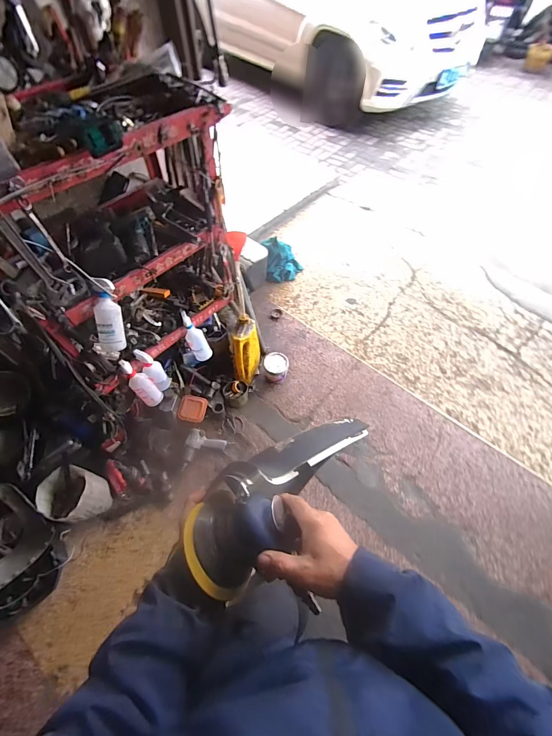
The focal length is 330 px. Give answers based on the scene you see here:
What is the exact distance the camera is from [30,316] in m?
0.814

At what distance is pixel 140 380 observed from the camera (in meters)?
1.241

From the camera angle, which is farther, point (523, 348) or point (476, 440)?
point (523, 348)

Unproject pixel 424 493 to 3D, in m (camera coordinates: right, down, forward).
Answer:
(0.648, 0.550, 1.424)

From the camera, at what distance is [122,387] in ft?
4.092

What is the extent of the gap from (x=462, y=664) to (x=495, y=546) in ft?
4.437

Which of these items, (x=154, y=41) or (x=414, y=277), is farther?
(x=414, y=277)

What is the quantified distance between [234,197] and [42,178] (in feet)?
6.666

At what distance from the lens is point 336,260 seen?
2264 millimetres

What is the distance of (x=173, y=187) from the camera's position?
3.966 ft

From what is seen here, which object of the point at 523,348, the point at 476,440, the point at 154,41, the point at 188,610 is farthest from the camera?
the point at 523,348

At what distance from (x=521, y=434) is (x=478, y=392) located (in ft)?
0.883

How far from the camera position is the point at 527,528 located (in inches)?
54.45

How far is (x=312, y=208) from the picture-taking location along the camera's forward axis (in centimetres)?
266.6

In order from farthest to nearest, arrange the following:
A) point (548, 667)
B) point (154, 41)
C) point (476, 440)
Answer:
point (476, 440) > point (548, 667) > point (154, 41)

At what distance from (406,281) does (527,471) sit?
1280 mm

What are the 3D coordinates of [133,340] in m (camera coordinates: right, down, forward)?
(-0.533, -0.102, 1.224)

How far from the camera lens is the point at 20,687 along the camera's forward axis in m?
1.080

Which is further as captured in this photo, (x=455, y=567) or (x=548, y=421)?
(x=548, y=421)

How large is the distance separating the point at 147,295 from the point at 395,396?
4.147 feet

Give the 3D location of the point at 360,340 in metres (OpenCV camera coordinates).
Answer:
(0.490, -0.161, 1.892)

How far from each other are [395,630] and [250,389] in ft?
4.512

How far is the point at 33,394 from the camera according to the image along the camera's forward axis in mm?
1241
